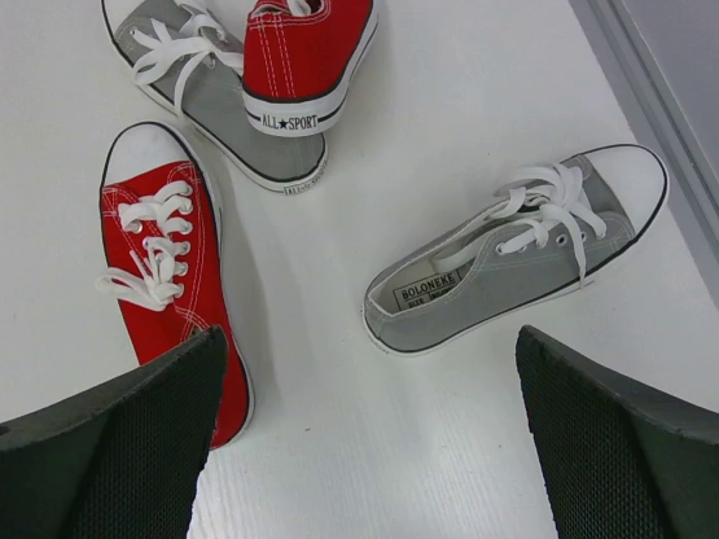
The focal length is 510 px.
how far apart the spot at pixel (691,455) and the spot at pixel (21,75)
Answer in centimetres. Round it. Answer: 55 centimeters
Between the spot at pixel (266,158) and the spot at pixel (412,0), which is at greater depth? Answer: the spot at pixel (412,0)
Could you check which is nearer to the camera, the spot at pixel (691,455) or the spot at pixel (21,75)? Answer: the spot at pixel (691,455)
